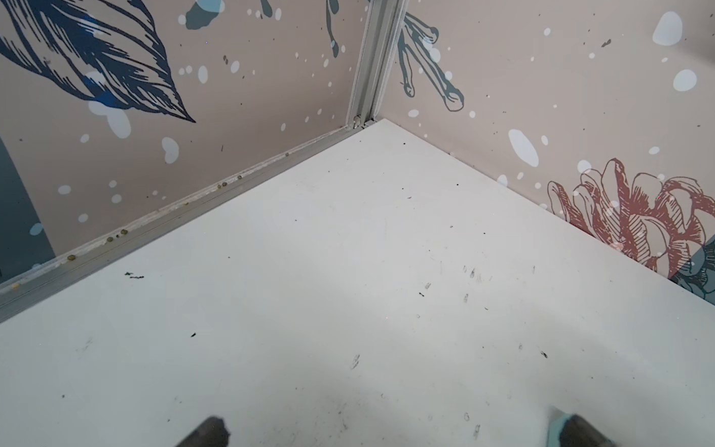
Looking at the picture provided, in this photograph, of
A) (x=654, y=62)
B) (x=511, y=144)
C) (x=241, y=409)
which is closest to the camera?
(x=241, y=409)

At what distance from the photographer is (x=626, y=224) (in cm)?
47.6

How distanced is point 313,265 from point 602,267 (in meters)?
0.375

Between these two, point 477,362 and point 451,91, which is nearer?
point 477,362

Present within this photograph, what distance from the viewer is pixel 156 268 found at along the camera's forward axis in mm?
276

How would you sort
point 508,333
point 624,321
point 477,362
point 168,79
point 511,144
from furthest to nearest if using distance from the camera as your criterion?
point 511,144 → point 624,321 → point 168,79 → point 508,333 → point 477,362

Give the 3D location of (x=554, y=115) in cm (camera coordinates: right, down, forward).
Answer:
(28.8, -14.7, 47.7)

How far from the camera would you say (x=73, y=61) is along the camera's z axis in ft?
0.873

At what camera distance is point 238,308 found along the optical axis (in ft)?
0.874

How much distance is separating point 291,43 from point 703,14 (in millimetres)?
478

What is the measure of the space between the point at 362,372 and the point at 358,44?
464 millimetres

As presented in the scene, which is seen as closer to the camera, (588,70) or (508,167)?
(588,70)

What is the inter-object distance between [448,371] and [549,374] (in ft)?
0.321

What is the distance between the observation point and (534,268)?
381 mm

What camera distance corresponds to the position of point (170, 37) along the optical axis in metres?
0.312

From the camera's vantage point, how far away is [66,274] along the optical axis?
1.033ft

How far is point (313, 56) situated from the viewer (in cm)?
47.2

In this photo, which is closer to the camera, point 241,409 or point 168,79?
point 241,409

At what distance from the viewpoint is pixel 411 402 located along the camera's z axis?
0.240m

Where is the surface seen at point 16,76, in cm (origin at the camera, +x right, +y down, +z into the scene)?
(-21.6, -8.7, 24.6)

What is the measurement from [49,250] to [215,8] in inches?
9.51

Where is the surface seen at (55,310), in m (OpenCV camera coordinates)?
(-0.192, 0.053, 0.238)

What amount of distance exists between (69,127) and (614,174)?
2.019 feet
